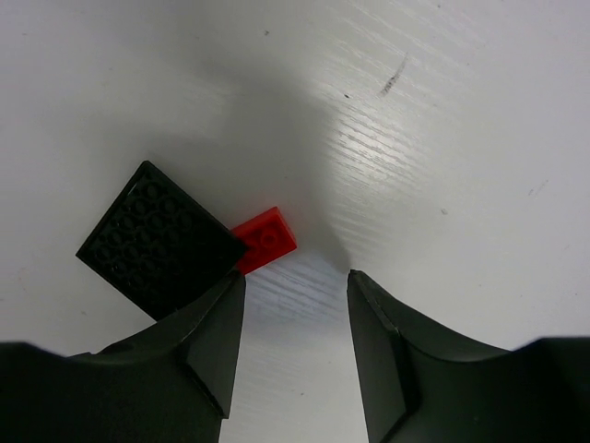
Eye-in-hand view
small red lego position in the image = (265, 238)
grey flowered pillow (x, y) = not visible
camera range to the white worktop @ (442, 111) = 5.2 inches
